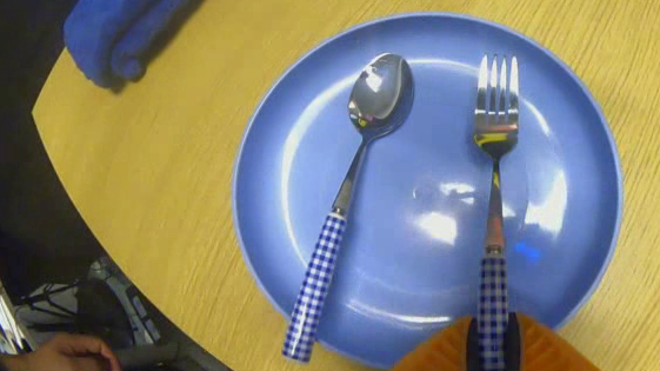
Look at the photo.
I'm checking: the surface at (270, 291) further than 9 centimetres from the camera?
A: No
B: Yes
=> B
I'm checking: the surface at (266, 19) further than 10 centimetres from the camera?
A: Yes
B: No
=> A
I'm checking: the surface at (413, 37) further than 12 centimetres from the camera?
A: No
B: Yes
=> B
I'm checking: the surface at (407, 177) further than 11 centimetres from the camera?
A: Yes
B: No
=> A
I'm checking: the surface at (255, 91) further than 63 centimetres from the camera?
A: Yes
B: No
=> B
